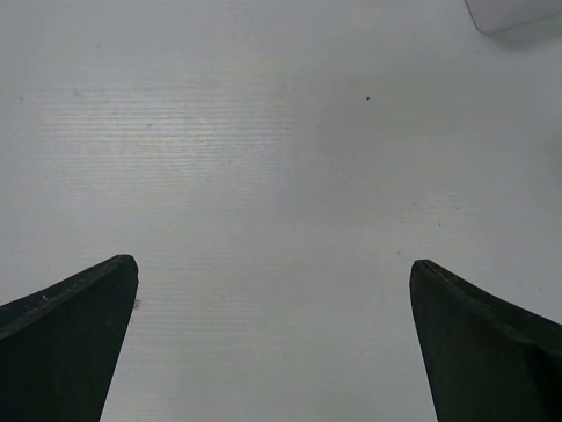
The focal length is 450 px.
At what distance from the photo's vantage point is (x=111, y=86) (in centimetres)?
33.9

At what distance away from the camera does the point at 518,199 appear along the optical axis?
13.74 inches

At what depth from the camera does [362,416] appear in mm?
320

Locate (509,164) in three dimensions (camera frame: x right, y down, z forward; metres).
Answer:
(0.180, -0.037, 0.352)

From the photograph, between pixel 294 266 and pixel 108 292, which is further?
pixel 294 266

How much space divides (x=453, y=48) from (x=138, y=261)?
0.971ft

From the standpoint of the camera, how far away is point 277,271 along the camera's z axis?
0.329 meters

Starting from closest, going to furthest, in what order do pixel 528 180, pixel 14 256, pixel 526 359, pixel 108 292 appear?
pixel 526 359, pixel 108 292, pixel 14 256, pixel 528 180

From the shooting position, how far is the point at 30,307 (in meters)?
0.098

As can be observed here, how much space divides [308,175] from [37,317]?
10.30 inches

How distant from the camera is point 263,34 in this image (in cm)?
35.3

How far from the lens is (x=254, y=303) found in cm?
32.5

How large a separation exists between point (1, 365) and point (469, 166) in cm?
33.9

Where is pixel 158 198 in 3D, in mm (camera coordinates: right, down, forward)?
(-89, -9, 330)

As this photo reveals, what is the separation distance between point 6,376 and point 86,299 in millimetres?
33

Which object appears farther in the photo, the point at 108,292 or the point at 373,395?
the point at 373,395

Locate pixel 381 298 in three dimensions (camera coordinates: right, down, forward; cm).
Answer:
(7.4, 6.4, 33.2)

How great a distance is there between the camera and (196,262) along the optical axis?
1.070ft

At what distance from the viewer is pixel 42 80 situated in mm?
336

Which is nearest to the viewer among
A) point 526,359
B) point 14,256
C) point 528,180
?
point 526,359

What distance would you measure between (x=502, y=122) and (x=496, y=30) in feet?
0.247

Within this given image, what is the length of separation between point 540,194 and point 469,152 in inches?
2.57

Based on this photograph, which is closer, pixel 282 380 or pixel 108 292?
pixel 108 292
